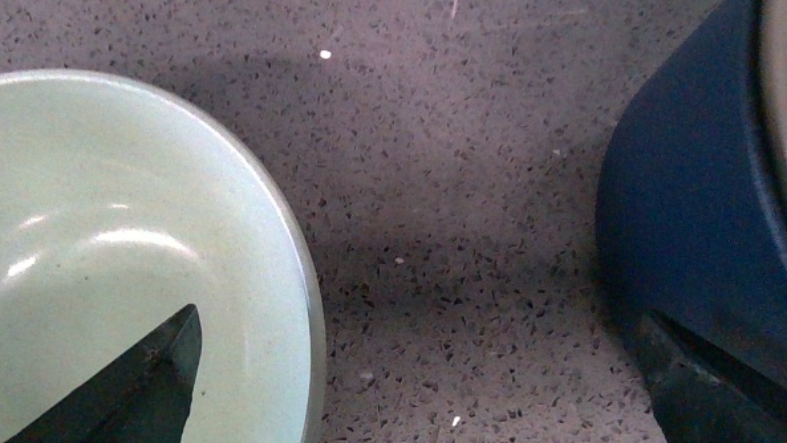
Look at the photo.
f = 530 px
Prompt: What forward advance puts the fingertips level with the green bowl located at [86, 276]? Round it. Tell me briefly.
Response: Looks like 0.05 m.

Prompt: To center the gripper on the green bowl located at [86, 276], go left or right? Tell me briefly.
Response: Left, as far as I can tell.

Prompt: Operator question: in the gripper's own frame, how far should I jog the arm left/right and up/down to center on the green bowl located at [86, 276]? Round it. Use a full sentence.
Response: It's 0.09 m left and 0.03 m down in the gripper's frame.

